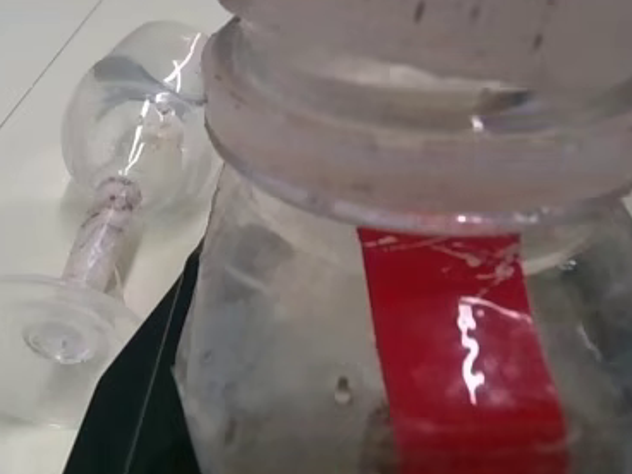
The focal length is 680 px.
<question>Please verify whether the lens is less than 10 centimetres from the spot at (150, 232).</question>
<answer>no</answer>
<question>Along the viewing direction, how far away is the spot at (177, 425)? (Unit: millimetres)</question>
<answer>65</answer>
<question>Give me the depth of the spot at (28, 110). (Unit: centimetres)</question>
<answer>39</answer>
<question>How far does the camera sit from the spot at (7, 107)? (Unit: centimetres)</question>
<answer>39</answer>
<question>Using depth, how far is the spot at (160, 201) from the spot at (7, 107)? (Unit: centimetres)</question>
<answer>16</answer>
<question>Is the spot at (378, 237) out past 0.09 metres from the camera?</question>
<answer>no</answer>
